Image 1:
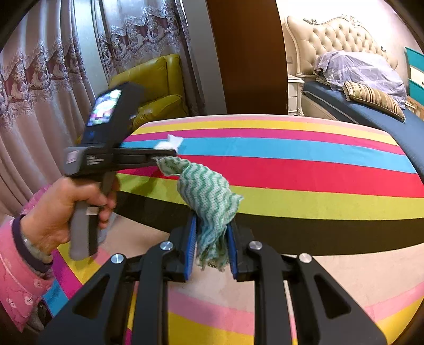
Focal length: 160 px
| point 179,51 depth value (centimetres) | 125.2 |
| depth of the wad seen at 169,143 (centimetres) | 30.7 |
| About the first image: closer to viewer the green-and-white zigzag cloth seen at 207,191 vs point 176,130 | green-and-white zigzag cloth seen at 207,191 |
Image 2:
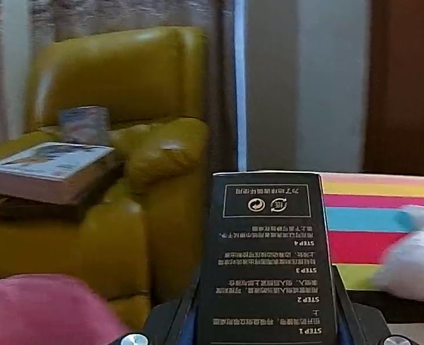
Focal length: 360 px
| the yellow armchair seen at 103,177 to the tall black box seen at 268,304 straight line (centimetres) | 112.0 |
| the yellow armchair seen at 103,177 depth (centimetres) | 114.6 |
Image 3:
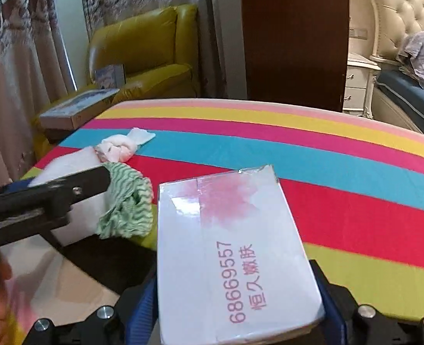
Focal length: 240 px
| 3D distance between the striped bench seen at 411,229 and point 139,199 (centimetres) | 23.0 |
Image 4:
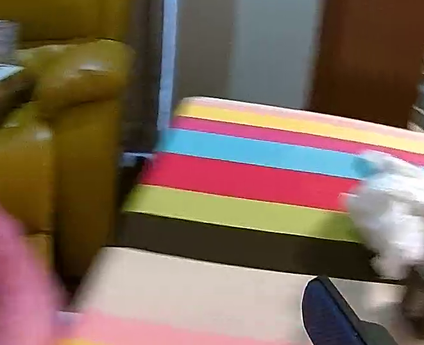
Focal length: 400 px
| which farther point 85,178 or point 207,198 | point 85,178 |
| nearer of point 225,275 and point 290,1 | point 225,275 |
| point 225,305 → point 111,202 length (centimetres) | 84.5 |
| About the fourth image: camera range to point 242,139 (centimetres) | 45.5 |
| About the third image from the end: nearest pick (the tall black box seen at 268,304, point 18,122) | tall black box seen at 268,304 |
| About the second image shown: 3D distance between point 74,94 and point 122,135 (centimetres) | 32.3 |
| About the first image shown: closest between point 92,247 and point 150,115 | point 92,247 |
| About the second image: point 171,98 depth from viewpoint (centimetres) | 146.0 |
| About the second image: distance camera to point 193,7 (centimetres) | 162.2 |
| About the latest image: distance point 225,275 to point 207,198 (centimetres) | 9.5 |
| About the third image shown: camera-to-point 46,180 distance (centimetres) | 16.3 |
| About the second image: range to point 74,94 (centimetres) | 145.7 |
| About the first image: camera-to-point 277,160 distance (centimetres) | 24.5 |
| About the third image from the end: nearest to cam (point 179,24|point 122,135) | point 122,135 |
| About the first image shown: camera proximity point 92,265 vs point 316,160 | point 92,265 |
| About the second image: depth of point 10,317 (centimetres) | 27.7 |
